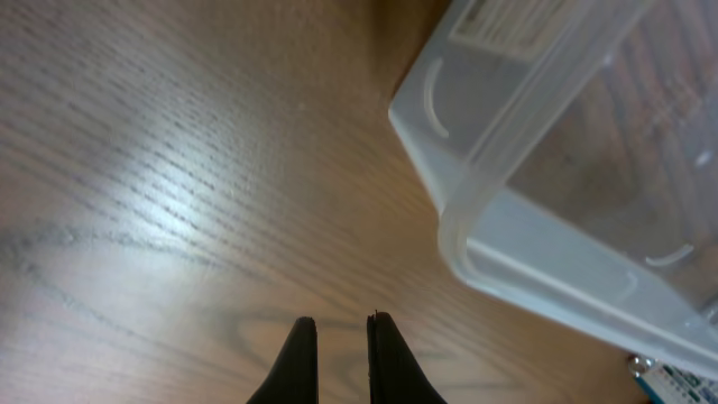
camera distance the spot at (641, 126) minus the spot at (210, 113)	2.4 inches
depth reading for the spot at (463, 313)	10.9 inches
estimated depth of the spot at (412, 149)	7.4 inches
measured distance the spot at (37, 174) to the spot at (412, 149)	6.6 inches
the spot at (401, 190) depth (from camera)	7.9 inches
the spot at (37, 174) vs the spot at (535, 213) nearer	the spot at (37, 174)
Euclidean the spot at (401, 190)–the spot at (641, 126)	6.0 inches
